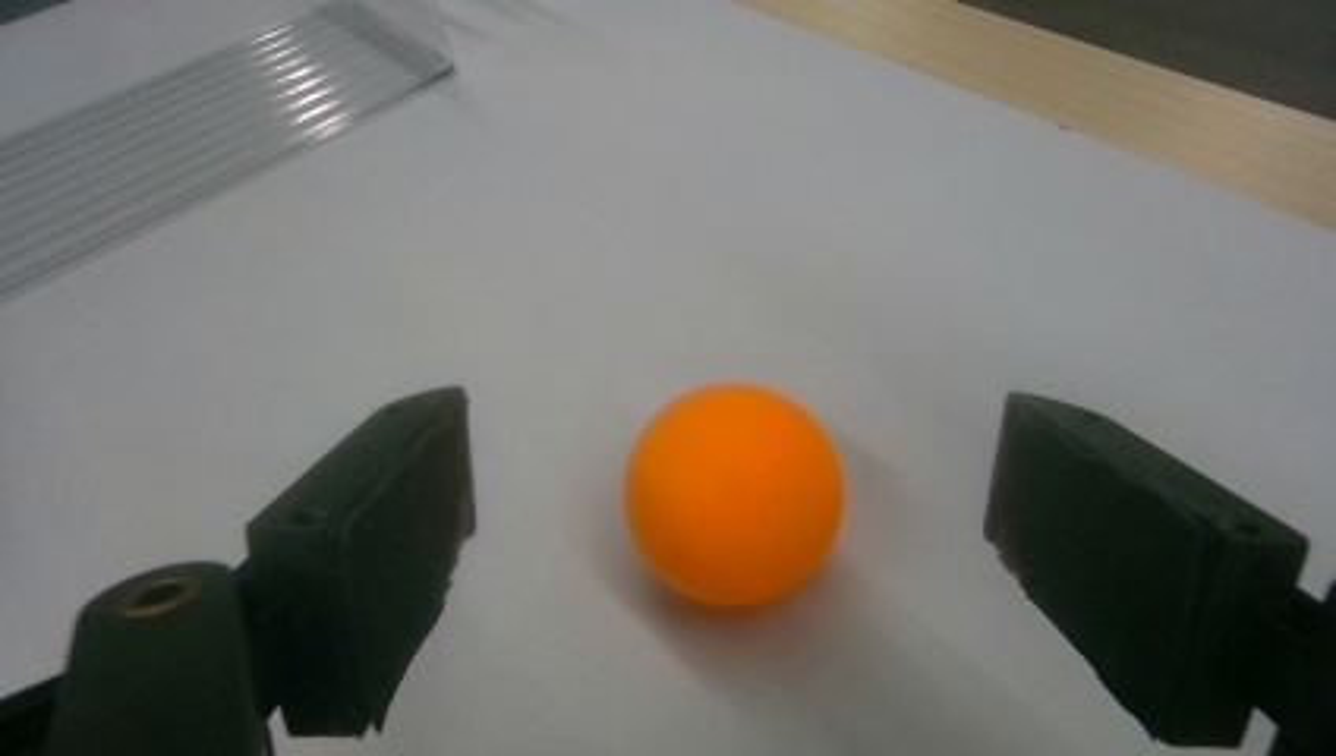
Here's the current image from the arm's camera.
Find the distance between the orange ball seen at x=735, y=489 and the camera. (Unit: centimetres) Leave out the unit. 11.4
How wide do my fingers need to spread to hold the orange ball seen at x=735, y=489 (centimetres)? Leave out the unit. 3.9
